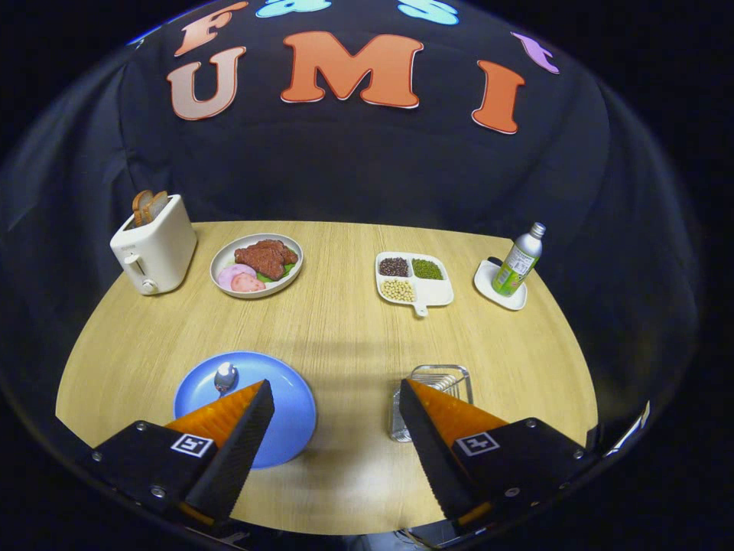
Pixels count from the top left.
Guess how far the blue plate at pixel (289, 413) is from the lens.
about 0.272 m

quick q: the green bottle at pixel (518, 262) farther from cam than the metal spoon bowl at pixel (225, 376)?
yes

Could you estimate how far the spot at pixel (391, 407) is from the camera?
about 0.299 m

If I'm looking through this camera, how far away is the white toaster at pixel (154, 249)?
about 0.341 m

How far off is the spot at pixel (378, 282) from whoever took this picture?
about 0.481 m

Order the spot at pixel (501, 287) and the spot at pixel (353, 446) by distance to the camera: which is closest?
the spot at pixel (353, 446)

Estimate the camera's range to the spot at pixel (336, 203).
about 0.719 m

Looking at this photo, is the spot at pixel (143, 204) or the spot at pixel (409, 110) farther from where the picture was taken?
the spot at pixel (409, 110)

